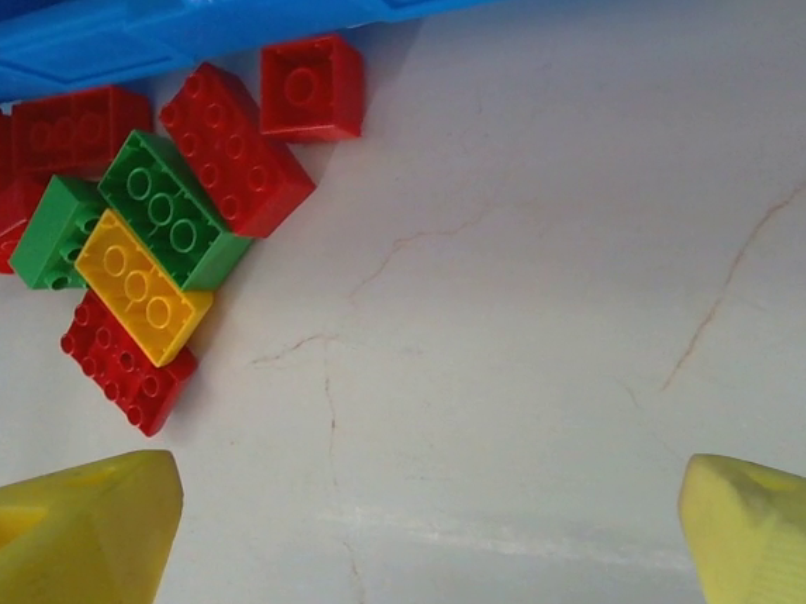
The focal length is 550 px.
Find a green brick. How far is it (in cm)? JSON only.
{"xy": [149, 183], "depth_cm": 22.1}
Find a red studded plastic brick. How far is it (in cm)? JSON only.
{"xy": [255, 182], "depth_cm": 20.5}
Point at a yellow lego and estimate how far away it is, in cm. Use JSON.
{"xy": [159, 313], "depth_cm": 22.4}
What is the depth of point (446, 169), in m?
0.198
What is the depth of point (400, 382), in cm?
20.7
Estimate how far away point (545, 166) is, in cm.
18.5
